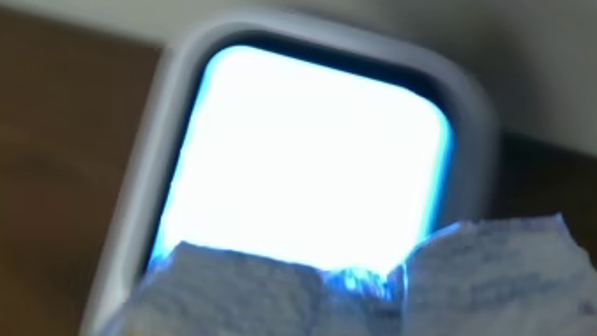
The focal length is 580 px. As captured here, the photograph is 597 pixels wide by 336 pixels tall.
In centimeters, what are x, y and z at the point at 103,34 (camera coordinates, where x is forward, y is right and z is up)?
(26.1, -8.5, 5.9)

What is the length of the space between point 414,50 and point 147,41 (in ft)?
0.460

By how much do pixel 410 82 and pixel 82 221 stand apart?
5.57 inches

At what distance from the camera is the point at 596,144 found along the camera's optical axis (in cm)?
23.5

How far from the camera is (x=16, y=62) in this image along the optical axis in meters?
0.254

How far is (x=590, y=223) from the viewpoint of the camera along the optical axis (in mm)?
233

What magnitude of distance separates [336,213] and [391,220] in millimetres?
14

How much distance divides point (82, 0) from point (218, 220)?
15.1 centimetres

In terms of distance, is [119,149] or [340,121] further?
[119,149]

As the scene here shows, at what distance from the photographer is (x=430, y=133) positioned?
0.502ft

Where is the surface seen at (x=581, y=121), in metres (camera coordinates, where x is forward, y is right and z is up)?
(0.229, 0.118, 0.019)

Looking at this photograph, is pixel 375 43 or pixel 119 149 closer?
pixel 375 43

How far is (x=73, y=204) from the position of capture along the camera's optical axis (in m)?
0.231

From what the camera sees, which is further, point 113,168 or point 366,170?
point 113,168

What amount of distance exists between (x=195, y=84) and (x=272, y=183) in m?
0.035

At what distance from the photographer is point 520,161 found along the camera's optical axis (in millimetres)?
241

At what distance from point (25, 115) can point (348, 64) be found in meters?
0.152

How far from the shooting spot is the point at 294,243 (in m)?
0.149

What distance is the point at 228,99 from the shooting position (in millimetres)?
158

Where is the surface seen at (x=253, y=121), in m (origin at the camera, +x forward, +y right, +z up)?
(0.156, -0.012, 0.013)

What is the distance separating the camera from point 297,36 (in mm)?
162
